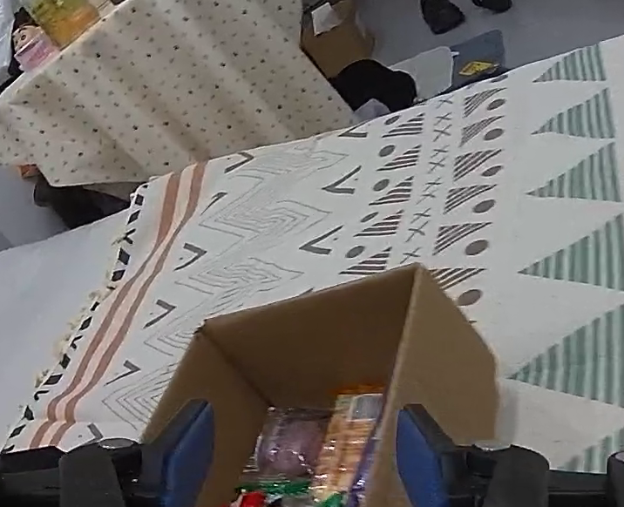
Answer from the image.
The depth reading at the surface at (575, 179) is 43 centimetres.
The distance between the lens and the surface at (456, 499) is 9 centimetres.
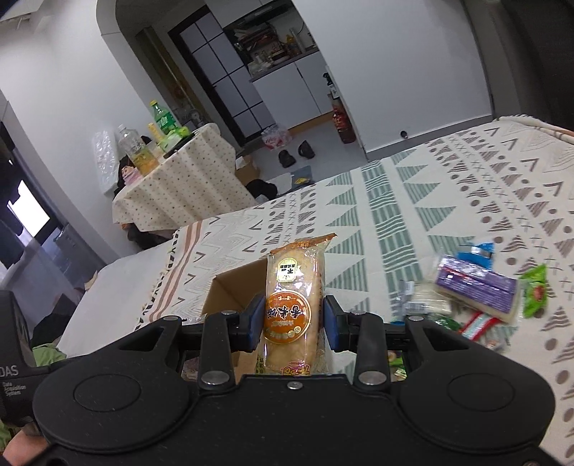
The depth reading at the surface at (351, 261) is 43 centimetres.
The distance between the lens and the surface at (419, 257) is 37 centimetres.
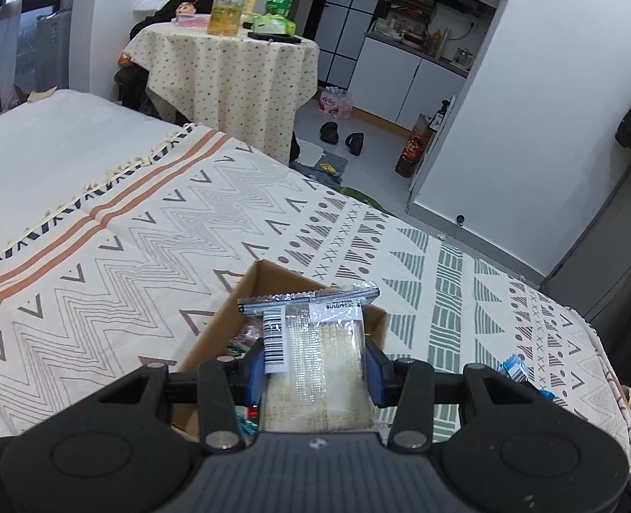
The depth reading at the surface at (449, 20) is 207 centimetres.
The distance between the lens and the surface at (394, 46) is 205 centimetres.
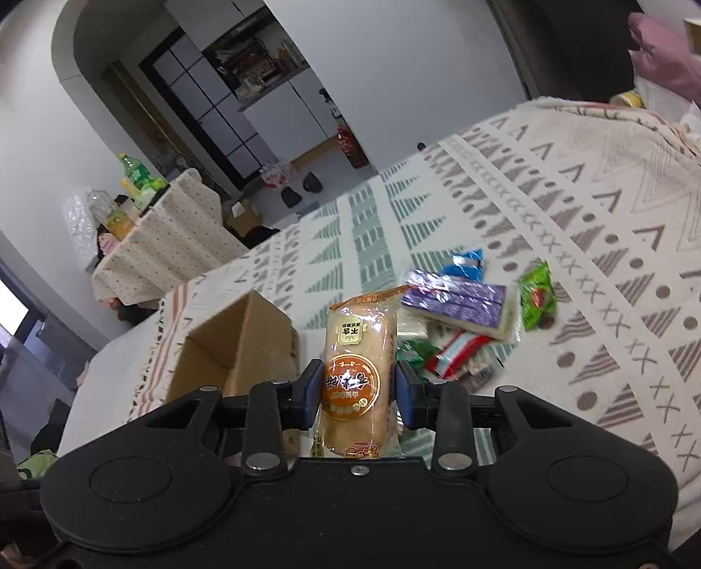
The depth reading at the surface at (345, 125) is 184 centimetres.
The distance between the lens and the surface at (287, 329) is 41 centimetres.
